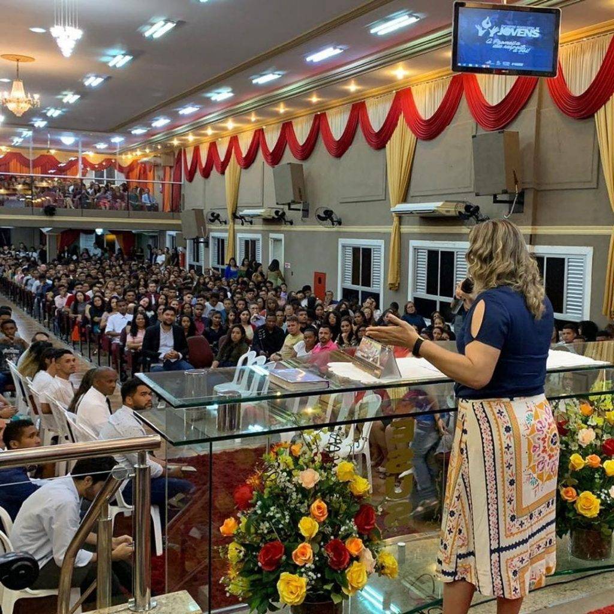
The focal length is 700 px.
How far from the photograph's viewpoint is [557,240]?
9.40 m

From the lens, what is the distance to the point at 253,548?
7.18 ft

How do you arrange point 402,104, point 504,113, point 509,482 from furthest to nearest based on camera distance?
point 402,104 → point 504,113 → point 509,482

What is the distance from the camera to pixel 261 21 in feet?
32.9

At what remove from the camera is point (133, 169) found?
27594 millimetres

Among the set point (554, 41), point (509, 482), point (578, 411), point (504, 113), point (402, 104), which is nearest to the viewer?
point (509, 482)

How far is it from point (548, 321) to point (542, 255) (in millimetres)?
7887

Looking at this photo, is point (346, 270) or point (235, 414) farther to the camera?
point (346, 270)

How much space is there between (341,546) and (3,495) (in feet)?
3.54

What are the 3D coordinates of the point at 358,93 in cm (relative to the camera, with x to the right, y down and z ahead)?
(97, -404, 1330)

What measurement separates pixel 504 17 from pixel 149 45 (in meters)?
7.57

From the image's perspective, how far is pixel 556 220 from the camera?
9.41m

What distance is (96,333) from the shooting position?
10.9 metres

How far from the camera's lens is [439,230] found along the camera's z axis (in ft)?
37.5

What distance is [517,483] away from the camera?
84.6 inches

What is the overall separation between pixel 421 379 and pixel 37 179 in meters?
19.6

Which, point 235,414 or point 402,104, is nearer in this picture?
point 235,414

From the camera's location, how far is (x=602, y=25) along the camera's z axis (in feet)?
28.1

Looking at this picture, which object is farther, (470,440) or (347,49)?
(347,49)

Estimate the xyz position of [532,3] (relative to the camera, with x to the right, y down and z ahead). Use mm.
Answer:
(2699, -3630, 8398)

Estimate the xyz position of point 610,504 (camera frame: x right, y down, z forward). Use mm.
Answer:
(1254, 816, 2900)

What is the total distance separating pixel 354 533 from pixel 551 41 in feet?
16.6

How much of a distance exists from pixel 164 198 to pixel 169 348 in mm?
14714
